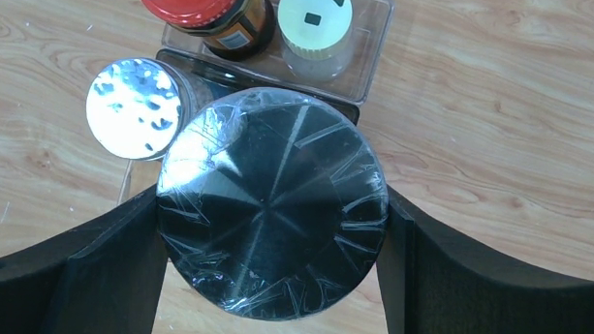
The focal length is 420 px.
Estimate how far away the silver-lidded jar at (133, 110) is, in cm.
23.4
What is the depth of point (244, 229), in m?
0.121
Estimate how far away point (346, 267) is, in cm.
12.1
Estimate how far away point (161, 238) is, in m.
0.128
